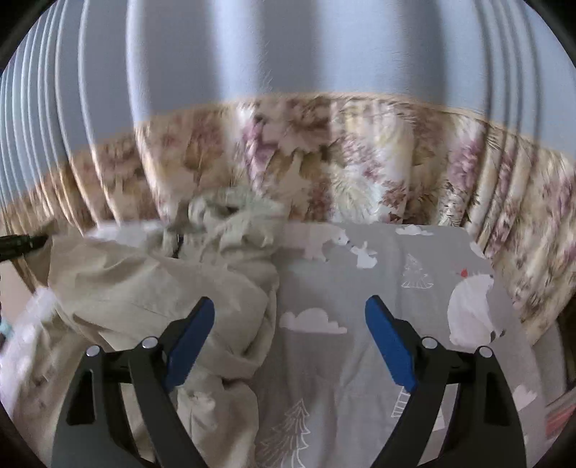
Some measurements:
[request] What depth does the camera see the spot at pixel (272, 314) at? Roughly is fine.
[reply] 255 mm
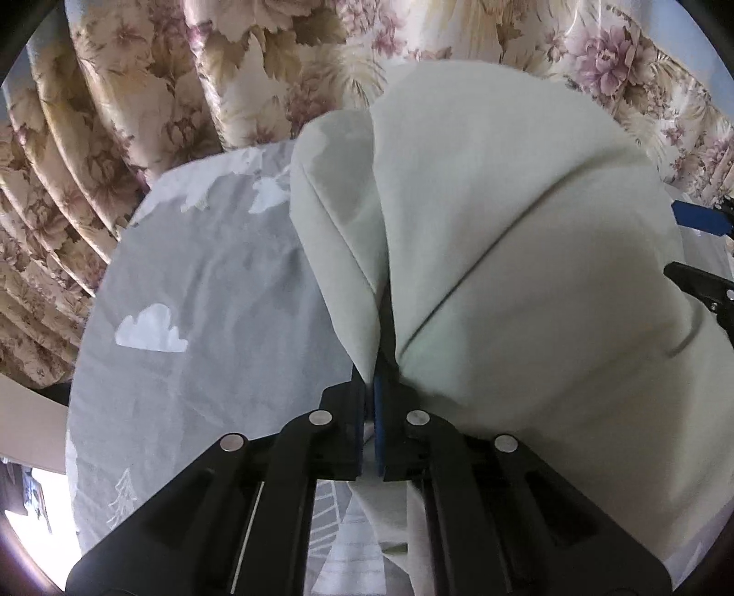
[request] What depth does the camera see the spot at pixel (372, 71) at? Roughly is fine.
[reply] 242 mm
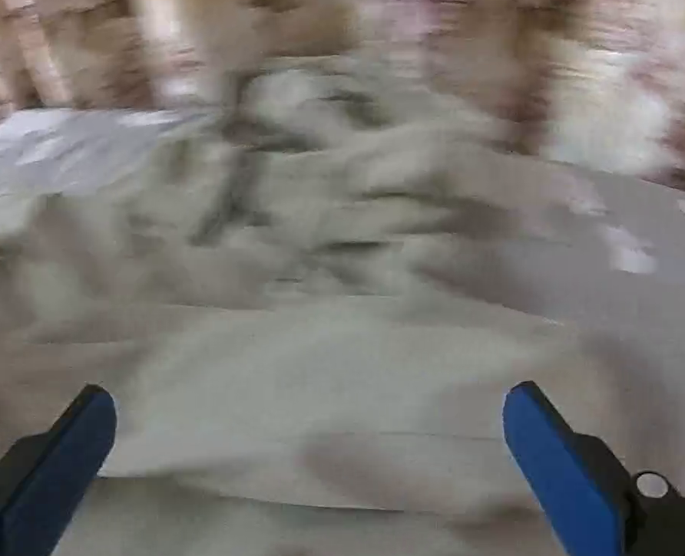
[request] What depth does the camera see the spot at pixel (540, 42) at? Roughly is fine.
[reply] 424 mm
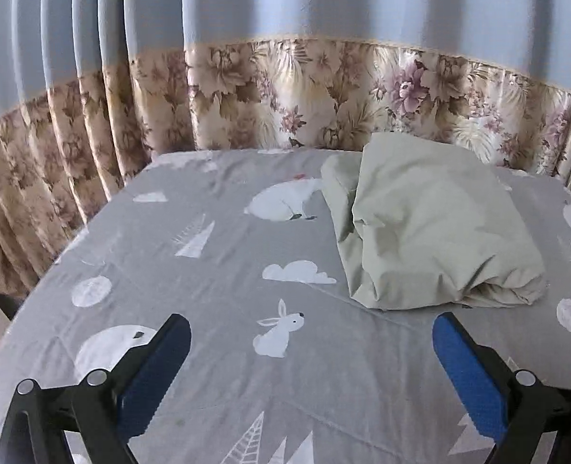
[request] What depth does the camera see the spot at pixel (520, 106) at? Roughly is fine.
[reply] 474 mm
